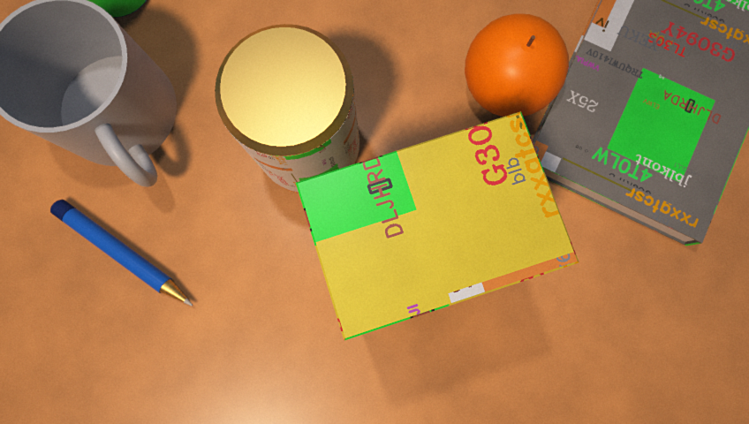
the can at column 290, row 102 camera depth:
27.6 cm
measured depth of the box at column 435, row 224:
21.6 cm
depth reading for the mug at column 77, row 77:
39.1 cm
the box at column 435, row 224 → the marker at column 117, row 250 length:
24.9 cm
